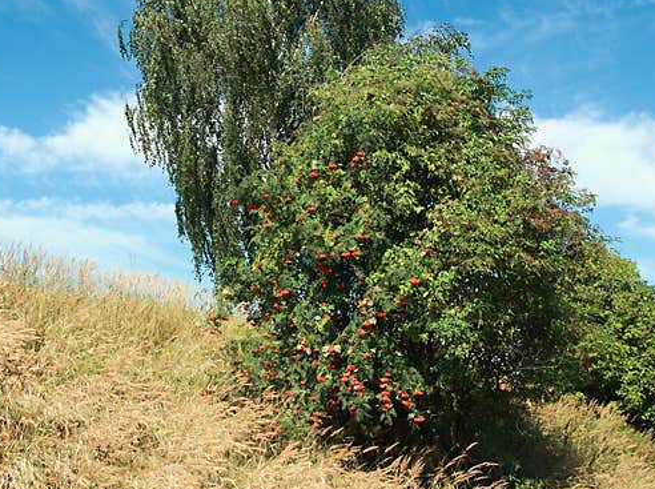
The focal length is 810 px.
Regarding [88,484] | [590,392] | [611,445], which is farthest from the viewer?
[590,392]

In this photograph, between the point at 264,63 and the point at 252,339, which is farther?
the point at 264,63

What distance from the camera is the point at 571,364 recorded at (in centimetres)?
1062

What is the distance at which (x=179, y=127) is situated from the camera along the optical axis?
19.3 m

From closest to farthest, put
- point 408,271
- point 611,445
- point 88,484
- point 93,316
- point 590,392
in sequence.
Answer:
point 88,484 < point 408,271 < point 93,316 < point 611,445 < point 590,392

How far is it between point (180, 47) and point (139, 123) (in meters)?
2.12

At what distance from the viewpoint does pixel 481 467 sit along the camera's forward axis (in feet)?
34.6

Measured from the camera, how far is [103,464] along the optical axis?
23.6 feet

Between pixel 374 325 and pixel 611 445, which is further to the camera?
pixel 611 445

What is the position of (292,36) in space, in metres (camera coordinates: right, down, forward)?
(-0.84, -4.91, 19.01)

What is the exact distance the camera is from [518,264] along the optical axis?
9.19m

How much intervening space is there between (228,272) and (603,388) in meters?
9.36

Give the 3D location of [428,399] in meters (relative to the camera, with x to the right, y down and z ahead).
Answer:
(1.24, 1.92, 10.33)

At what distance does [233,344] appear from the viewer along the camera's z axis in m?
10.2

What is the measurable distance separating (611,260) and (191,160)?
943 centimetres

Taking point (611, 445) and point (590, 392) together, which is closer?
point (611, 445)

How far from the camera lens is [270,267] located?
949 centimetres

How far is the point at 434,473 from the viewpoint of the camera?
10166mm

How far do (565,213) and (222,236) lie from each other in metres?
10.4

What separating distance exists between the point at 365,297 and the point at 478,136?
2510mm

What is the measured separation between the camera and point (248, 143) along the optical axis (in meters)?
18.4

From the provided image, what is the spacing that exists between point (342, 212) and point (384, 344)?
1.57 meters

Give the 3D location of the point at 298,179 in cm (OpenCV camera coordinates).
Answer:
(-35, -79, 979)
